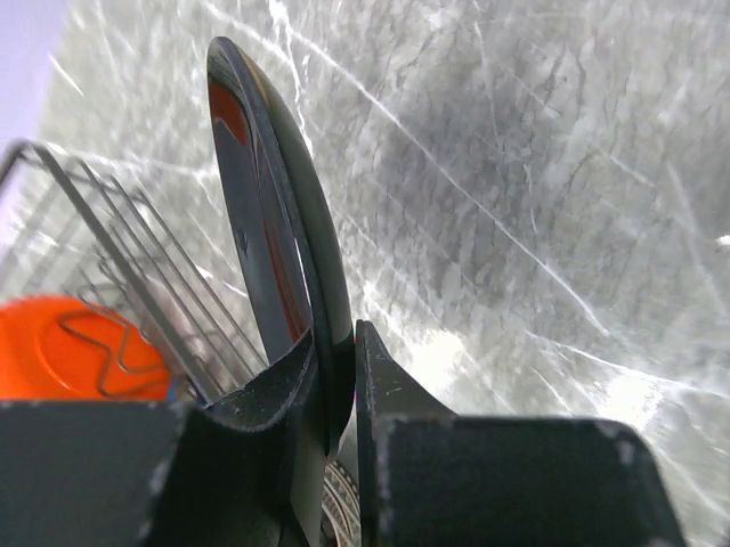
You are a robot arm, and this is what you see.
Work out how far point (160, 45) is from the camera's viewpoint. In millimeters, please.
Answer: About 419 mm from the camera.
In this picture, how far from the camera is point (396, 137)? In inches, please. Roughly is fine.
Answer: About 13 in from the camera.
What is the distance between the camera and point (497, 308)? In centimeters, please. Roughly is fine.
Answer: It's roughly 30 cm from the lens.
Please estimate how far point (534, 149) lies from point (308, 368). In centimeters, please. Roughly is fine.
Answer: The distance is about 25 cm.
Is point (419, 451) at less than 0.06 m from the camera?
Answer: yep
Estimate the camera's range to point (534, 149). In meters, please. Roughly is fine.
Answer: I'd estimate 0.29 m.
